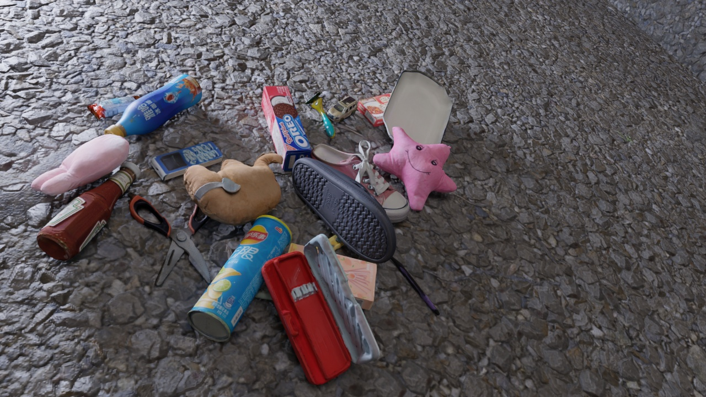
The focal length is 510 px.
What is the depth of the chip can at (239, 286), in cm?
79.7
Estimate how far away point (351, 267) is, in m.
0.840
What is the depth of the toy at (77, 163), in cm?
83.3
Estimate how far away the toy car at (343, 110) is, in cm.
118.9
